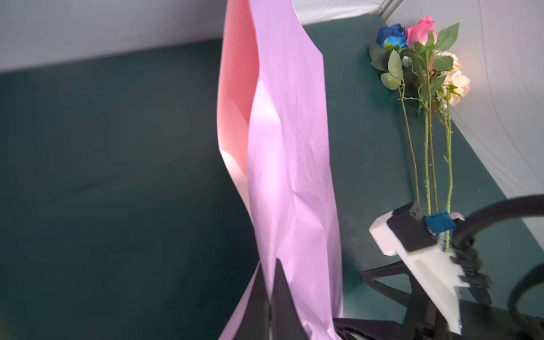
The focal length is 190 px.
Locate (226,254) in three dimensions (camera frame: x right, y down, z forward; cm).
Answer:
(-5.4, 10.1, 23.1)

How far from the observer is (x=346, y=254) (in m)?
0.276

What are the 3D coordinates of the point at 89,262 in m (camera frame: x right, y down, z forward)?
(-0.184, 0.092, 0.193)

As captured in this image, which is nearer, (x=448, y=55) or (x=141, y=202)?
(x=141, y=202)

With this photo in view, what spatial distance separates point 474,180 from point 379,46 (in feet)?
1.127

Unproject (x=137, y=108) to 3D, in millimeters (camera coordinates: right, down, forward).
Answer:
(-175, -69, 249)

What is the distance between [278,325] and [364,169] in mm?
314

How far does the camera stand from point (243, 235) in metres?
0.242

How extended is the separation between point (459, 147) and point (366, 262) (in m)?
0.366

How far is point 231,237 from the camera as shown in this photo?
0.238 m

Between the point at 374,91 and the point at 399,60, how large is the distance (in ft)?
0.284

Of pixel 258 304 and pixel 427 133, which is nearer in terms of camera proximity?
pixel 258 304

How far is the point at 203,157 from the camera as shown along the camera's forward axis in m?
0.255

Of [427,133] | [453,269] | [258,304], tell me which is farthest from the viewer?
[427,133]

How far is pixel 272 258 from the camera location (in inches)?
3.18

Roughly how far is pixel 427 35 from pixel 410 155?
0.753 feet

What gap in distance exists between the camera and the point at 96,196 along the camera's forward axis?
20.9cm

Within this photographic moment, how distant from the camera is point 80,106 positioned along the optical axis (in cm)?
23.0

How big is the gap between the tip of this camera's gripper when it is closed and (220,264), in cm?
15.6

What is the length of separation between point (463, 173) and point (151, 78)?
0.611 m

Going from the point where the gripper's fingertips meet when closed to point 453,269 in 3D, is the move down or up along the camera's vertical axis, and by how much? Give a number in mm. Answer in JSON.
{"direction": "down", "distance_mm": 31}

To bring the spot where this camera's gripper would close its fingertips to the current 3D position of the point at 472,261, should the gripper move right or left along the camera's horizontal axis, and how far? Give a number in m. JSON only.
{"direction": "right", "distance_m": 0.164}

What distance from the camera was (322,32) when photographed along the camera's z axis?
0.403m

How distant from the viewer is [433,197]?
1.184 ft

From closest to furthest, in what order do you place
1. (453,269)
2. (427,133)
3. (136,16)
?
(453,269)
(136,16)
(427,133)

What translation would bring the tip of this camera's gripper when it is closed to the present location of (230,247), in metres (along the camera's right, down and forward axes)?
(-0.049, 0.044, 0.140)
